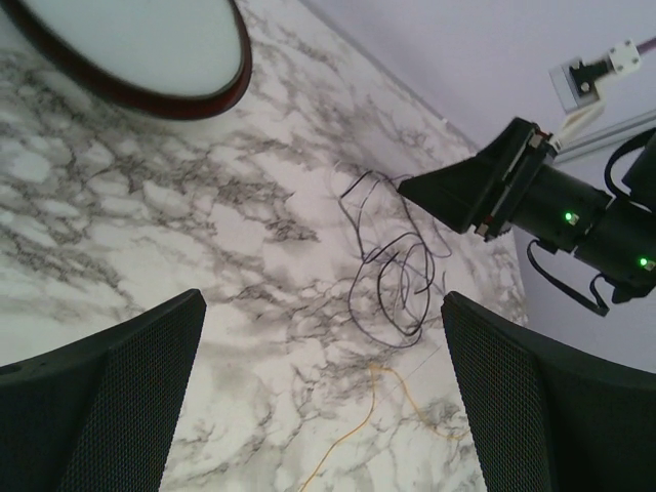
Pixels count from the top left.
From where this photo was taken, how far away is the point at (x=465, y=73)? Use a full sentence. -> From the viewpoint of this photo, the point at (x=465, y=73) is 683 mm away.
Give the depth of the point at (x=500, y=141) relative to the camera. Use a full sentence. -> Looking through the camera, the point at (x=500, y=141) is about 315 mm away.
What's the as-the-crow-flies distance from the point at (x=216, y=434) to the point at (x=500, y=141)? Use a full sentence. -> The vector from the point at (x=216, y=434) to the point at (x=500, y=141) has a length of 312 mm.
